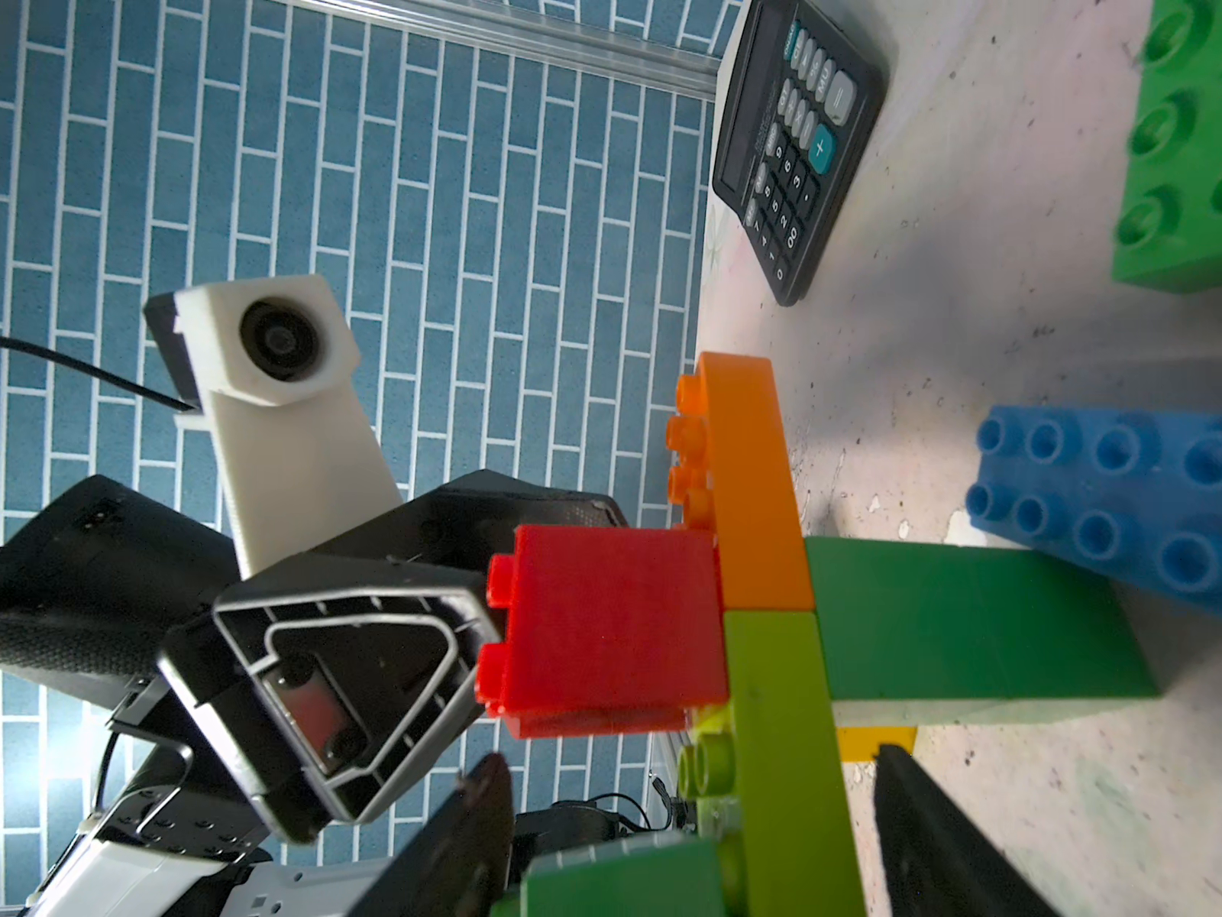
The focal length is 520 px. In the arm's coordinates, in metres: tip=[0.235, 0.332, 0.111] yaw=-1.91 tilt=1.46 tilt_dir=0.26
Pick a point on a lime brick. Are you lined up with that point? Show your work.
Lime brick: at (775, 714)
Where the gripper would land if it went straight down: (1140, 775)
Offset right in the picture ~ 0.012 m (measured parallel to the ground, though from here the point appears left of the landing spot)
Offset up in the picture ~ 0.007 m
Picture right, in the arm's axes = (cos(yaw), sin(yaw)) = (cos(-1.91), sin(-1.91)) = (-0.333, -0.943)
Picture up, in the arm's axes = (-sin(yaw), cos(yaw)) = (0.943, -0.333)
Move = offset right * picture right + offset up * picture up = 0.012 * (-0.333, -0.943) + 0.007 * (0.943, -0.333) = (0.003, -0.014) m
New position = tip + move = (0.235, 0.332) + (0.003, -0.014) = (0.238, 0.318) m
Length of the move = sqrt(0.003**2 + (-0.014)**2) = 0.014 m
Lined up (within 0.02 m)? 0.014 < 0.02, so yes
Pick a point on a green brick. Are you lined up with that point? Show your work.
Green brick: at (972, 627)
Where the gripper would land if it went straight down: (1140, 775)
Offset right in the picture ~ 0.009 m (measured parallel to the ground, though from here the point appears left of the landing spot)
Offset up in the picture ~ 0.025 m
Picture right, in the arm's axes = (cos(yaw), sin(yaw)) = (cos(-1.91), sin(-1.91)) = (-0.333, -0.943)
Picture up, in the arm's axes = (-sin(yaw), cos(yaw)) = (0.943, -0.333)
Move = offset right * picture right + offset up * picture up = 0.009 * (-0.333, -0.943) + 0.025 * (0.943, -0.333) = (0.021, -0.017) m
New position = tip + move = (0.235, 0.332) + (0.021, -0.017) = (0.256, 0.315) m
Length of the move = sqrt(0.021**2 + (-0.017)**2) = 0.027 m
Lined up (within 0.02 m)? 0.027 >= 0.02, so no
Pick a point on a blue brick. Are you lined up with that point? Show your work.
Blue brick: at (1178, 514)
Where the gripper would land if it went straight down: (1140, 775)
Offset right in the picture ~ 0.040 m
Offset up in the picture ~ 0.037 m
Picture right, in the arm's axes = (cos(yaw), sin(yaw)) = (cos(-1.91), sin(-1.91)) = (-0.333, -0.943)
Picture up, in the arm's axes = (-sin(yaw), cos(yaw)) = (0.943, -0.333)
Move = offset right * picture right + offset up * picture up = 0.040 * (-0.333, -0.943) + 0.037 * (0.943, -0.333) = (0.022, -0.050) m
New position = tip + move = (0.235, 0.332) + (0.022, -0.050) = (0.257, 0.282) m
Length of the move = sqrt(0.022**2 + (-0.050)**2) = 0.055 m
Lined up (within 0.02 m)? 0.055 >= 0.02, so no
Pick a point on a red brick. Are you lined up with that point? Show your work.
Red brick: at (607, 627)
Where the gripper would land if it went straight down: (1140, 775)
Offset right in the picture ~ 0.010 m (measured parallel to the ground, though from here the point appears left of the landing spot)
Offset up in the picture ~ 0.020 m
Picture right, in the arm's axes = (cos(yaw), sin(yaw)) = (cos(-1.91), sin(-1.91)) = (-0.333, -0.943)
Picture up, in the arm's axes = (-sin(yaw), cos(yaw)) = (0.943, -0.333)
Move = offset right * picture right + offset up * picture up = 0.010 * (-0.333, -0.943) + 0.020 * (0.943, -0.333) = (0.016, -0.016) m
New position = tip + move = (0.235, 0.332) + (0.016, -0.016) = (0.251, 0.316) m
Length of the move = sqrt(0.016**2 + (-0.016)**2) = 0.023 m
Lined up (within 0.02 m)? 0.023 >= 0.02, so no
